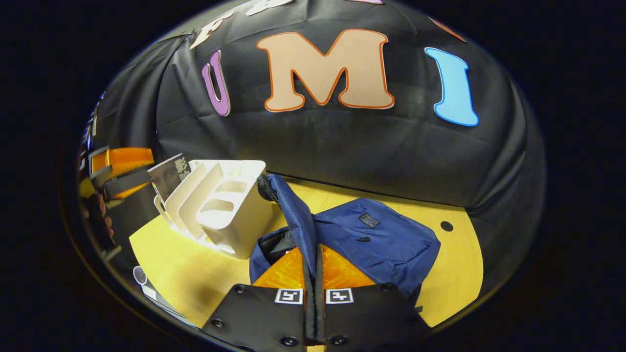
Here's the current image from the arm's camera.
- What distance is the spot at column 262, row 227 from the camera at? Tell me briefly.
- 38.4 centimeters or so.
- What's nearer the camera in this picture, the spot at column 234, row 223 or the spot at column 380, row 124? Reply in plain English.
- The spot at column 234, row 223, by the look of it.
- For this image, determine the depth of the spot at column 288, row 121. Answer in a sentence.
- It's about 46.1 centimeters away.
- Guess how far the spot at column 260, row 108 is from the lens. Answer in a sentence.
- That's 44.5 centimeters.
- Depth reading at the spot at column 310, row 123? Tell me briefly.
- About 44.5 centimeters from the camera.
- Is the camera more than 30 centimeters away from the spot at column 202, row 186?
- yes
